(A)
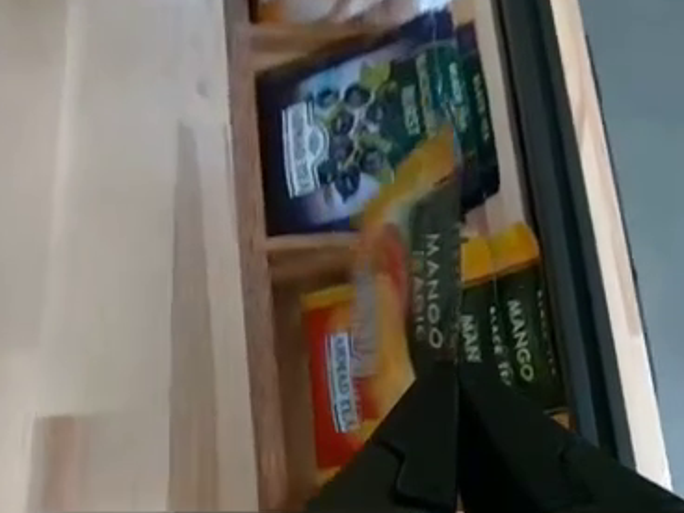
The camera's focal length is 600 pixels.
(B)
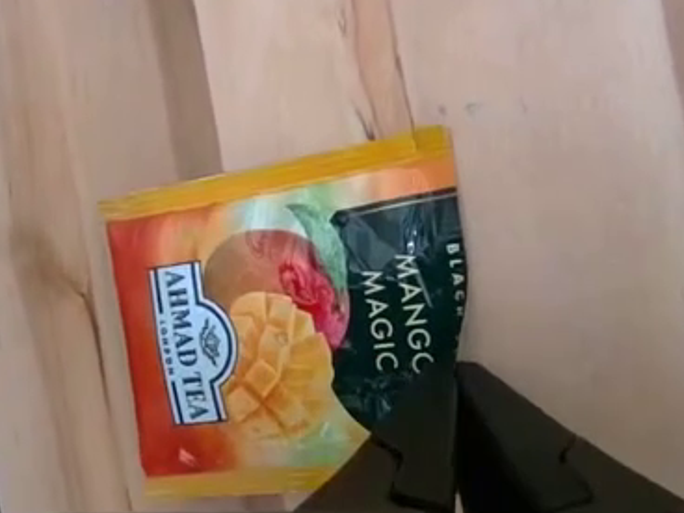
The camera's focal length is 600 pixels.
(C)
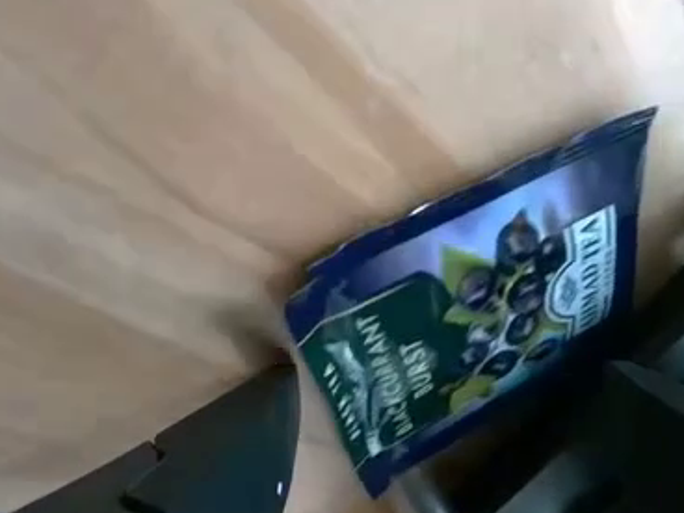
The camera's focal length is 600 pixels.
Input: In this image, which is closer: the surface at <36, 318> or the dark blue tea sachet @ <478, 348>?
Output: the surface at <36, 318>
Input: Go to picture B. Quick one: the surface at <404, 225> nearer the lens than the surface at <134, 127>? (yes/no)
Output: yes
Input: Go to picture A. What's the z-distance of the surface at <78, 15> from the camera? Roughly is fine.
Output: ~26 centimetres
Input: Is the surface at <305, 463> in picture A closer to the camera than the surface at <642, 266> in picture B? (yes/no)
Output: no
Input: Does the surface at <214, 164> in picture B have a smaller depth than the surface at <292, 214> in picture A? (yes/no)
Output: yes
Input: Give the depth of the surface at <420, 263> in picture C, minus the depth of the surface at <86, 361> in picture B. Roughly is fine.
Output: -4 centimetres
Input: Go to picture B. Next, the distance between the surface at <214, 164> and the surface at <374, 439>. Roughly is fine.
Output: ~6 centimetres
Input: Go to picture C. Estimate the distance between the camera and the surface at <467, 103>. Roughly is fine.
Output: ~9 centimetres
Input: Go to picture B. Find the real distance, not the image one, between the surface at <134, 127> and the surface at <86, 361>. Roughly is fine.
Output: ~5 centimetres
